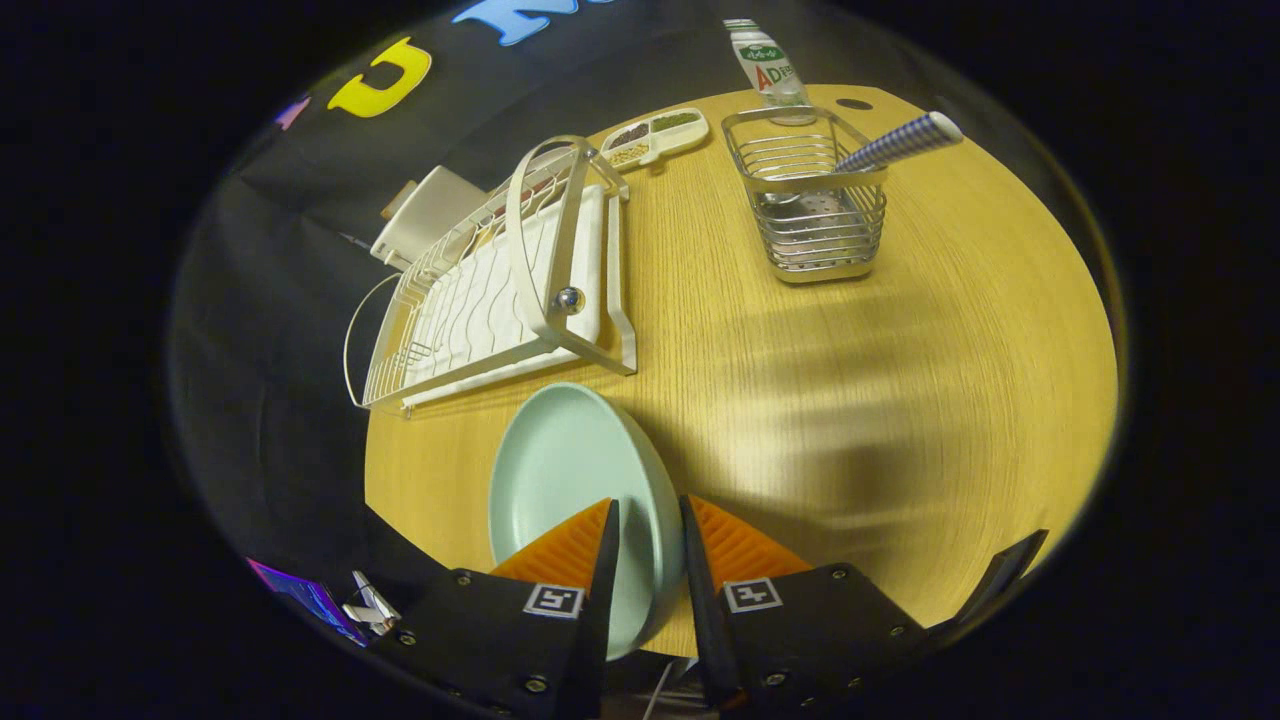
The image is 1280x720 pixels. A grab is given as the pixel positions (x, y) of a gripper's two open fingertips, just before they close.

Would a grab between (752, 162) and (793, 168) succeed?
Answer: Yes

